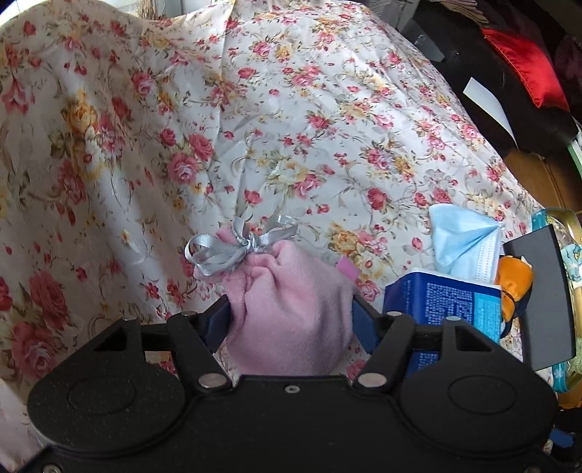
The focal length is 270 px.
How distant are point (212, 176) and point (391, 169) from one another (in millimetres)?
173

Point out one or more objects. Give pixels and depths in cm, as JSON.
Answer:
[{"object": "floral cloth", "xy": [255, 127], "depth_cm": 24.6}, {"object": "silver ribbon", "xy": [233, 247], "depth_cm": 13.8}, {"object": "pink fleece pouch", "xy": [291, 317], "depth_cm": 11.8}]

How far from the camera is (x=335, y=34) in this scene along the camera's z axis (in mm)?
308

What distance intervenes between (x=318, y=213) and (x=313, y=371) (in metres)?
0.140

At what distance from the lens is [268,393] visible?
0.181 ft

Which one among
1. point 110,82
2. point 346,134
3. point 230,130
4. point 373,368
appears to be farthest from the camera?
point 346,134

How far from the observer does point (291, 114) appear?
0.270 m

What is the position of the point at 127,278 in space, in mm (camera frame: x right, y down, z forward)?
(-107, 27, 150)

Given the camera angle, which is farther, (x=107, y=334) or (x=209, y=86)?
(x=209, y=86)

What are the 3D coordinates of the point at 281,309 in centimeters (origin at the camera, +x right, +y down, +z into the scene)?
(-0.5, 3.2, 11.9)

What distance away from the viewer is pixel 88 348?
6.0cm

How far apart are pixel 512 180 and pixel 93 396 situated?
1.621ft

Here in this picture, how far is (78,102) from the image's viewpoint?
0.114 m

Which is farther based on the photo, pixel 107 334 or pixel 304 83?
pixel 304 83

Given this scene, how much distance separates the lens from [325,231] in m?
0.226

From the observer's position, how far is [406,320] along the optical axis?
9.2 cm

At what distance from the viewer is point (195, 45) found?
11.25 inches

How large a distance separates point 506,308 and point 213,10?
50.8cm
